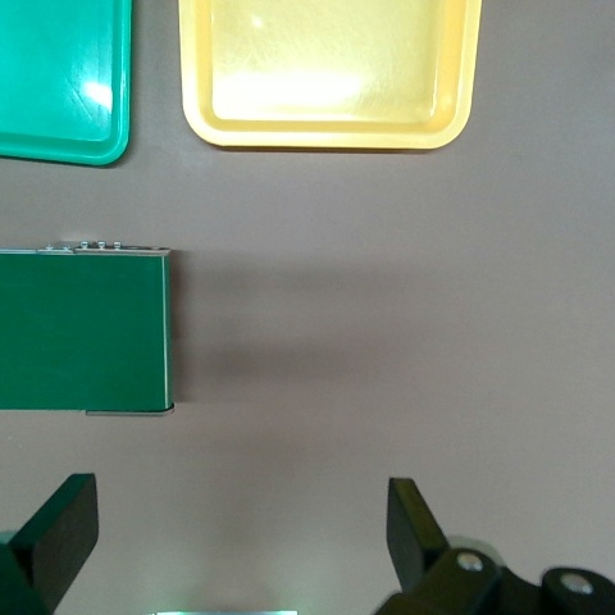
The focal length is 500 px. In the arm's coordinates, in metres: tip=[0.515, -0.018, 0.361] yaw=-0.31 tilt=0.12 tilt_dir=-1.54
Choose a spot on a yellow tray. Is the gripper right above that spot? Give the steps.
Yellow tray: pixel (283, 73)
Going straight down, the gripper lands at: (251, 288)
Offset right in the picture ≈ 0.035 m
Offset up in the picture ≈ 0.205 m
Picture right, in the arm's axes = (cos(yaw), sin(yaw)) = (cos(-0.31), sin(-0.31)) = (0.952, -0.305)
Picture up, in the arm's axes = (-sin(yaw), cos(yaw)) = (0.305, 0.952)
Move = offset right × picture right + offset up × picture up = 0.035 × (0.952, -0.305) + 0.205 × (0.305, 0.952) = (0.096, 0.184) m
Target = tip + move = (0.515, -0.018) + (0.096, 0.184) = (0.611, 0.166) m
Distance to move = √(0.096² + 0.184²) = 0.208 m
Lined up (within 0.02 m)? 0.208 ≥ 0.02, so no
